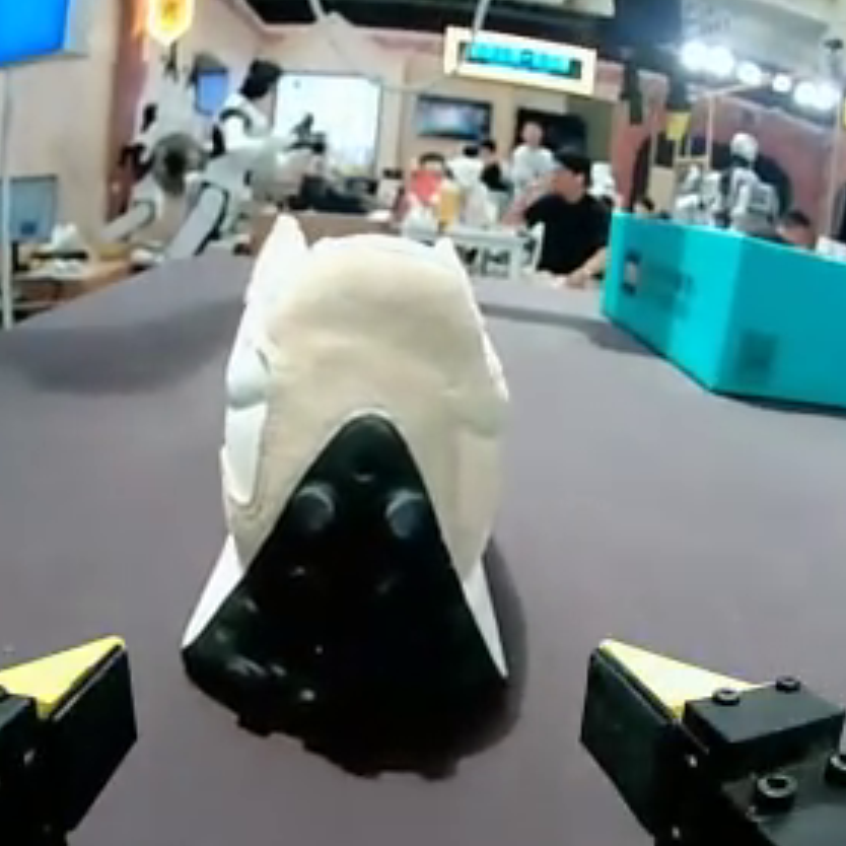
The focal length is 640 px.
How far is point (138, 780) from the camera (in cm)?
13.4
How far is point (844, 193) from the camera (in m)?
4.517
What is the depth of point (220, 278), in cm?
83.7
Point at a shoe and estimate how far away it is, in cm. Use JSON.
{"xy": [342, 628], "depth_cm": 14.4}
